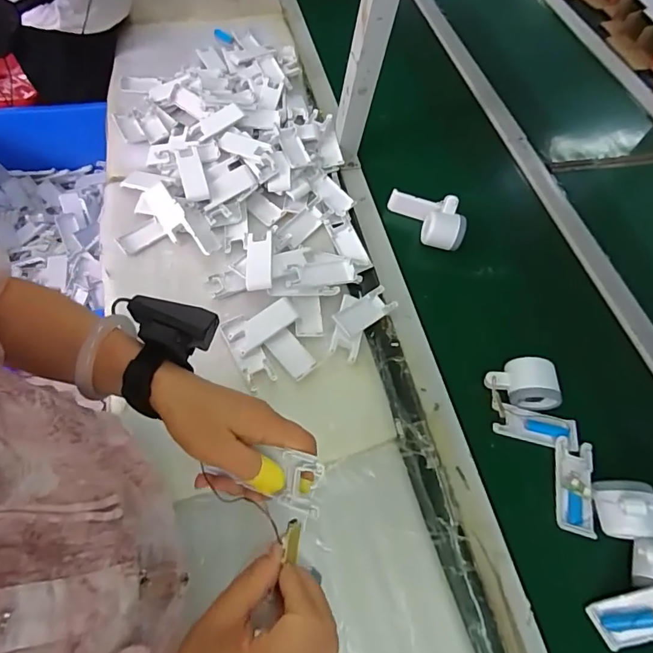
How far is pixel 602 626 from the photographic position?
56.9cm

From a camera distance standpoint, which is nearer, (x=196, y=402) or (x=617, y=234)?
(x=196, y=402)

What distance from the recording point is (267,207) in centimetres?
72.1

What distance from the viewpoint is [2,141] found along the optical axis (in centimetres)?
86.7

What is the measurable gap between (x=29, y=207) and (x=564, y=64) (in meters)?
1.32

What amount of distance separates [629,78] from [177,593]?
4.191 ft

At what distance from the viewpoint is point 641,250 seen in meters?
0.88

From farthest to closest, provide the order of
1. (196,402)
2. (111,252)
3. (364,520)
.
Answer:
(111,252), (364,520), (196,402)

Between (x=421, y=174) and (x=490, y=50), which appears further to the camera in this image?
(x=490, y=50)

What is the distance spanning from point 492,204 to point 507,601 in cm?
60.2

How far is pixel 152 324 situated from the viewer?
0.34m

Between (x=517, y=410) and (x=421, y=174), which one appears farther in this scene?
(x=421, y=174)

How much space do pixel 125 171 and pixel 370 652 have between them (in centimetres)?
74.1

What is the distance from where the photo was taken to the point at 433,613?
21.34 inches

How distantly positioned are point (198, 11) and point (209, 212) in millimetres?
668

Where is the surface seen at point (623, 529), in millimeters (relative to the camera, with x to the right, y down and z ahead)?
(317, 213, 591)

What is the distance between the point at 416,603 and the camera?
54.3cm

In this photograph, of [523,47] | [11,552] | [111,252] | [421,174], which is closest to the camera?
[11,552]

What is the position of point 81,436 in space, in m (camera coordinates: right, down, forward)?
(-0.179, 0.079, 0.318)

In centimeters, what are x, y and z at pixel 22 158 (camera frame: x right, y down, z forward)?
(-69.9, -38.3, 90.1)

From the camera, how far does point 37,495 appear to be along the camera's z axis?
0.26 metres

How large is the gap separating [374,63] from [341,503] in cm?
61.2

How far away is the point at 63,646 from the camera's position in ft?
0.82
